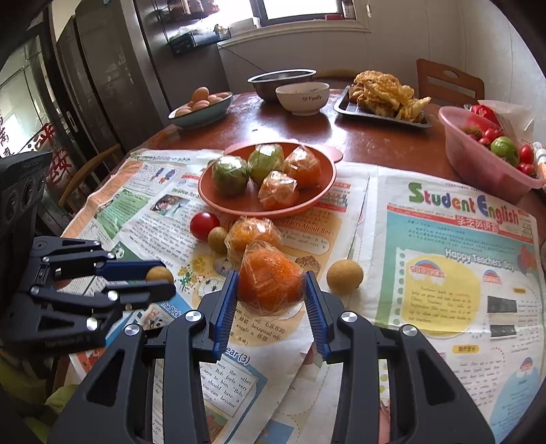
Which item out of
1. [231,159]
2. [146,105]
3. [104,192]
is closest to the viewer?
[231,159]

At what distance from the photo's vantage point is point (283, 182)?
0.189 meters

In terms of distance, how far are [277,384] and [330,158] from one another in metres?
0.214

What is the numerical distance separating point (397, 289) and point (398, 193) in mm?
110

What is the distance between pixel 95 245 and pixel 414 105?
0.511 metres

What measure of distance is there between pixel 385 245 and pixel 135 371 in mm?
187

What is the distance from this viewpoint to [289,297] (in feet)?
0.326

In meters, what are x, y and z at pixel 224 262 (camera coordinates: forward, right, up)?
(0.182, -0.041, -0.033)

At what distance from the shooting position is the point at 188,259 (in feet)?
0.628

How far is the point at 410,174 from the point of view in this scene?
8.08 inches

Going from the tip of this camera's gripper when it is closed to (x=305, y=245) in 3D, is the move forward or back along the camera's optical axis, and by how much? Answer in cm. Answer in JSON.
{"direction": "forward", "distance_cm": 4.9}

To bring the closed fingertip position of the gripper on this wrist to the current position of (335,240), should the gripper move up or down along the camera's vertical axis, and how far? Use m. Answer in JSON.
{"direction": "up", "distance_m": 0.023}

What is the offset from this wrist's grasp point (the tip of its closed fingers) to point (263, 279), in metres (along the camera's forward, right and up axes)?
(-0.030, -0.004, 0.010)

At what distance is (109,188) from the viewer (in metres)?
0.360

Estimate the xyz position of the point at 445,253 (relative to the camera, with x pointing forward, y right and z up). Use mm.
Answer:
(140, 158, -26)

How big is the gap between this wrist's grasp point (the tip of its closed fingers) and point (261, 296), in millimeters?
33

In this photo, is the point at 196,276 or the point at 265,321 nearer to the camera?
the point at 265,321

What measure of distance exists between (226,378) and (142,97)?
3.320 ft

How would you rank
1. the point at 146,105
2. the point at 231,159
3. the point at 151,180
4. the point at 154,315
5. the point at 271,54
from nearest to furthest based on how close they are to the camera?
the point at 154,315
the point at 231,159
the point at 151,180
the point at 146,105
the point at 271,54

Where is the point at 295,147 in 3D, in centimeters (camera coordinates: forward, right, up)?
(25.0, 3.1, 9.9)

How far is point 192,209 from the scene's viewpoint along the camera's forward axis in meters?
0.238

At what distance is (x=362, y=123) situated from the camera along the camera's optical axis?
0.328m

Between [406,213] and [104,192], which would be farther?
[104,192]

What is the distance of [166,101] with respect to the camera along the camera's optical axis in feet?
2.388

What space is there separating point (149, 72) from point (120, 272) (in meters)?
0.907

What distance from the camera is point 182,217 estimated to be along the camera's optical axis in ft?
0.763

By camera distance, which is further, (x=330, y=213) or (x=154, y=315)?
(x=330, y=213)
